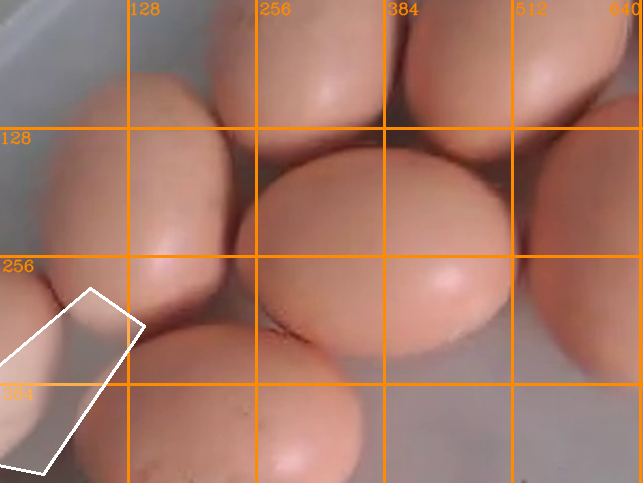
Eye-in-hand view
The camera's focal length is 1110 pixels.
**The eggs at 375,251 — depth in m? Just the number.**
0.212

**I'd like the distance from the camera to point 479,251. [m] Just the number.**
0.217

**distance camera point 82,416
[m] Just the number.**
0.224

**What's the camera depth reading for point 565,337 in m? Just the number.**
0.215

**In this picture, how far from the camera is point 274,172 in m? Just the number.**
0.238

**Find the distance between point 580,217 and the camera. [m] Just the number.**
0.208

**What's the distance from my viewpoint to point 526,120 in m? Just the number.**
0.219

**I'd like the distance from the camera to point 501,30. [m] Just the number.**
0.218

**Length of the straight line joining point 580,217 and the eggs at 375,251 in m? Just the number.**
0.039

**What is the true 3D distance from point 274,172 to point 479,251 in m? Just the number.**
0.049

